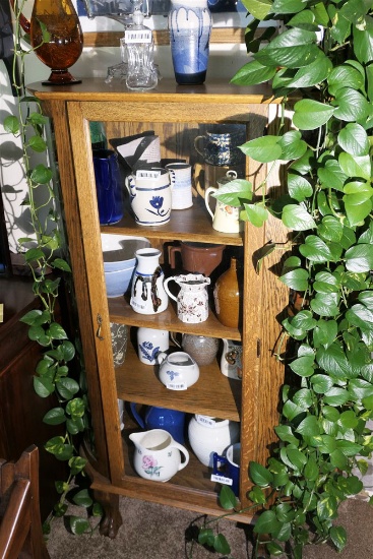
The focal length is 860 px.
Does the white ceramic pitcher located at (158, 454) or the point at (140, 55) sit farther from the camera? The white ceramic pitcher located at (158, 454)
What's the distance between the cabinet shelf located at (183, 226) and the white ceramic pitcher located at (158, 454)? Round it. 0.8 m
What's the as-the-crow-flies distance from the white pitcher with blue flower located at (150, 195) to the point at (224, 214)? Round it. 0.2 m
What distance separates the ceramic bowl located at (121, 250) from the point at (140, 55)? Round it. 0.6 m
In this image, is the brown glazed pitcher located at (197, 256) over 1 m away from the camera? Yes
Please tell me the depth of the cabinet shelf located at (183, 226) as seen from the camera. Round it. 2.6 m
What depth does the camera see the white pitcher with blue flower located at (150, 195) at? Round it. 2.6 m
